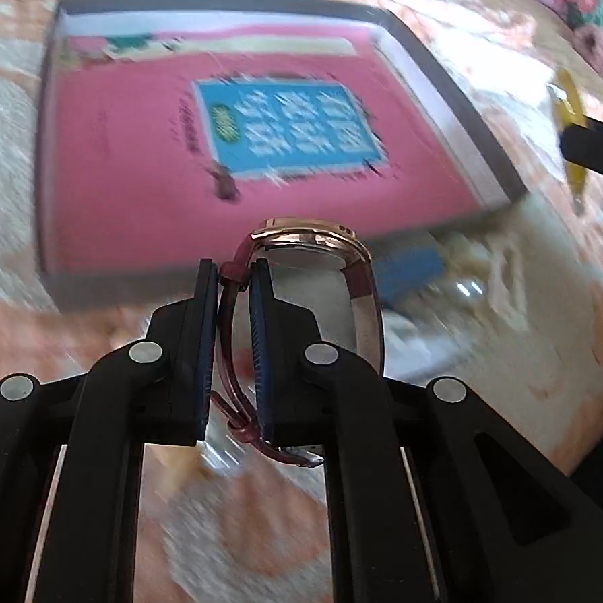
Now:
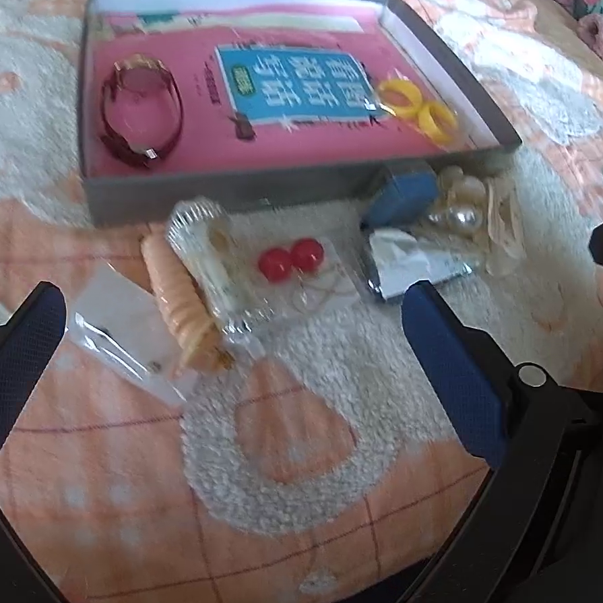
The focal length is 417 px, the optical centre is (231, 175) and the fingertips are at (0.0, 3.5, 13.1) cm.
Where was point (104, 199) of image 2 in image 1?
[64, 279]
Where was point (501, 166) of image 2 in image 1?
[504, 217]
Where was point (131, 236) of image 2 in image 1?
[99, 325]
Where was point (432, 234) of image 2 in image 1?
[432, 313]
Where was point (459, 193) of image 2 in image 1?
[462, 263]
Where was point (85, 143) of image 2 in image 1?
[43, 206]
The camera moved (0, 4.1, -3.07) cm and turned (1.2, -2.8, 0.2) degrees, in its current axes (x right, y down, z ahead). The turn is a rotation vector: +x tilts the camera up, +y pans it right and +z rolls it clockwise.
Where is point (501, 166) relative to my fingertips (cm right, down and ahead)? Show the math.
Match in image 1: (504, 217)
Lens distortion: too large to triangulate
Estimated depth ~ 26.9 cm
Right of the camera ~ 20.6 cm
Down from the camera ~ -0.7 cm
Offset = (right, down, depth) - fingertips = (20.6, -0.7, 26.9) - (0.0, 3.5, 13.1) = (20.6, -4.2, 13.8) cm
Between the fingers? no
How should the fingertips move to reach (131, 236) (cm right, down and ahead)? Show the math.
Match in image 1: (99, 325)
Lens distortion: too large to triangulate
Estimated depth ~ 20.6 cm
Right of the camera ~ -5.1 cm
Down from the camera ~ 3.1 cm
Offset = (right, down, depth) - fingertips = (-5.1, 3.1, 20.6) - (0.0, 3.5, 13.1) = (-5.1, -0.4, 7.5) cm
Between the fingers? no
